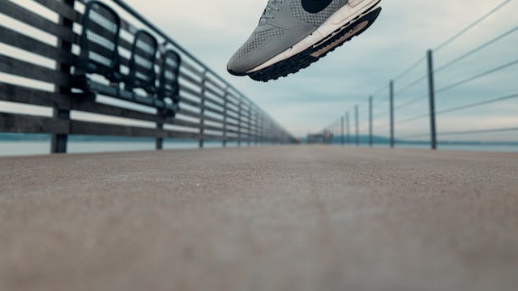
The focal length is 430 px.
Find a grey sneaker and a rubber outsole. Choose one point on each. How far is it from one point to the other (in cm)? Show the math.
Grey sneaker: pixel (307, 15), depth ≈ 70.5 cm
Rubber outsole: pixel (318, 48), depth ≈ 71.9 cm
Gap across the image ≈ 5.4 cm
Depth gap = 71.9 - 70.5 = 1.4 cm
Straight-line distance = √(gap across the image² + depth gap²) = √(5.4² + 1.4²) = 5.6 cm
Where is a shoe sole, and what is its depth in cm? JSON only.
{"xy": [325, 36], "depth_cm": 70.9}
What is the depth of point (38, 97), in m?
1.051
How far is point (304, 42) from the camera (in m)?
0.702
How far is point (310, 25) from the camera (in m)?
0.705
